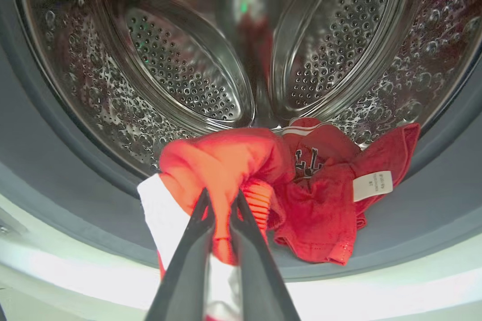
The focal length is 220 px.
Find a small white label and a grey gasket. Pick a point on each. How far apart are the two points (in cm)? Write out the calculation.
Small white label: pixel (372, 185), depth ≈ 17.4 cm
Grey gasket: pixel (453, 178), depth ≈ 12.9 cm
Difference in the image plane ≈ 2.3 cm
Depth difference = 17.4 - 12.9 = 4.5 cm
Distance = sqrt(difference in the image plane^2 + depth difference^2) = sqrt(2.3^2 + 4.5^2) = 5.1 cm
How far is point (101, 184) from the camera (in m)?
0.191
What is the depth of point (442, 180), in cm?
13.5
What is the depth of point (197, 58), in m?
0.395
